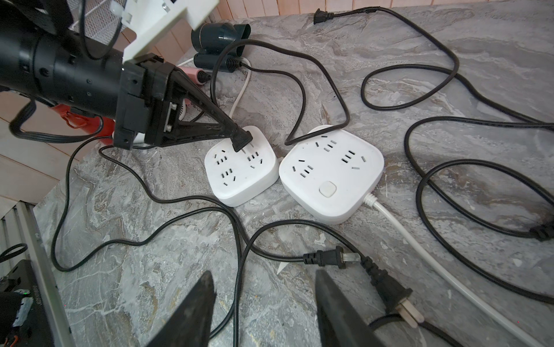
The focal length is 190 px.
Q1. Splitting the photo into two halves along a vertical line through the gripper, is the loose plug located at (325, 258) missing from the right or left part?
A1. left

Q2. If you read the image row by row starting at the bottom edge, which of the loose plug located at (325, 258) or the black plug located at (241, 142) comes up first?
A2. the loose plug

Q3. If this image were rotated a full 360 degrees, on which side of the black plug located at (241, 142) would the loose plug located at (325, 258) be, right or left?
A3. right

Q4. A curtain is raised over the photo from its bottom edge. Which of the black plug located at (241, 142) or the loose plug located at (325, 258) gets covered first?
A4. the loose plug

